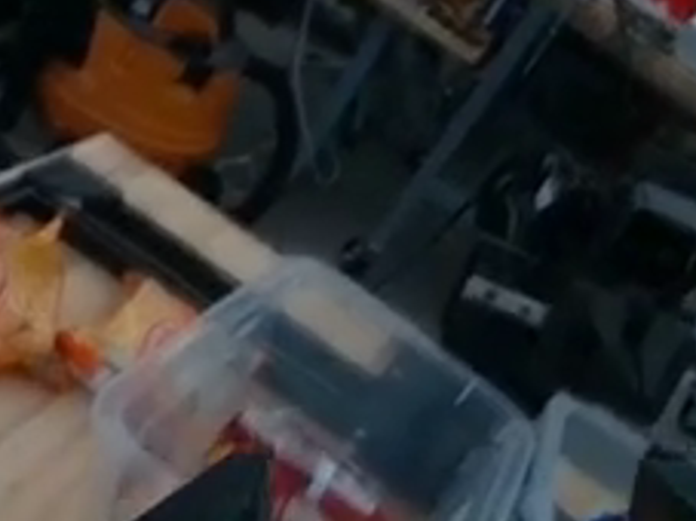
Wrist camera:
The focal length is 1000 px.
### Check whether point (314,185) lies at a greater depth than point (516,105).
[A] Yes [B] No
A

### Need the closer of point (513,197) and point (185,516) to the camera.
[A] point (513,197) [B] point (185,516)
B

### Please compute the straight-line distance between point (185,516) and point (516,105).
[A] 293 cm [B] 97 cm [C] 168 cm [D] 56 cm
A

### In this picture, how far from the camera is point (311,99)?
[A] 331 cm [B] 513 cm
A

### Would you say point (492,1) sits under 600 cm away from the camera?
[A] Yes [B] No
A

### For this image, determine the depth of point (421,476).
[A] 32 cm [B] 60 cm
B

